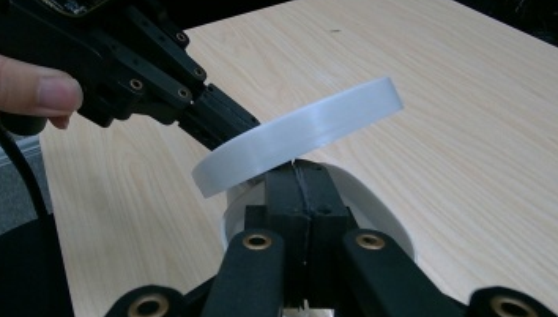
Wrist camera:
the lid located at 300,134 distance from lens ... 4in
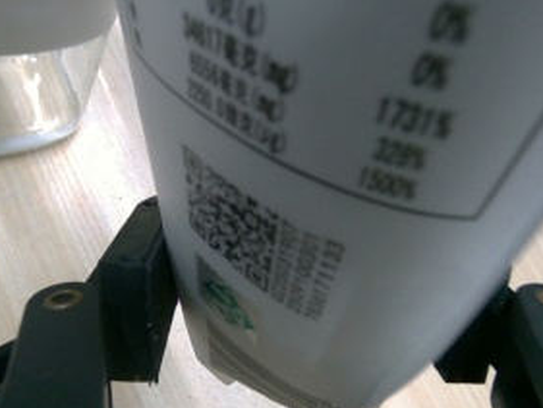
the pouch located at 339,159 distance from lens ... 2in
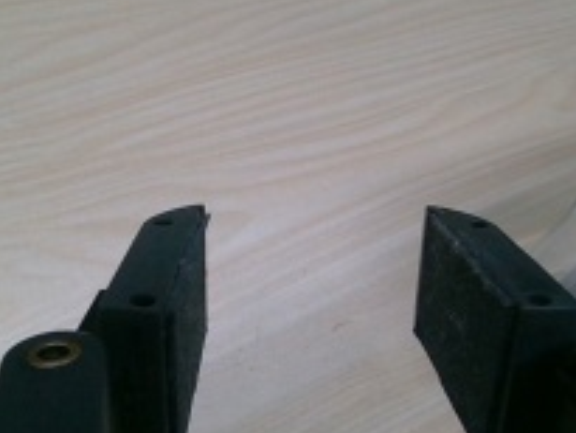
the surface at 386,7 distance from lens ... 15in
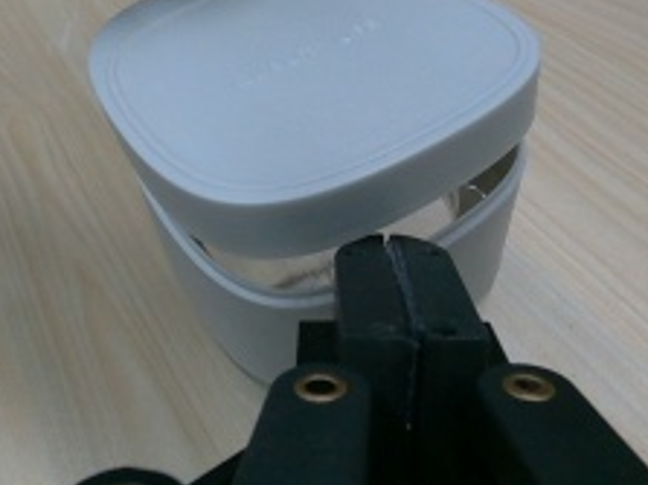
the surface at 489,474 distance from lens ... 3in
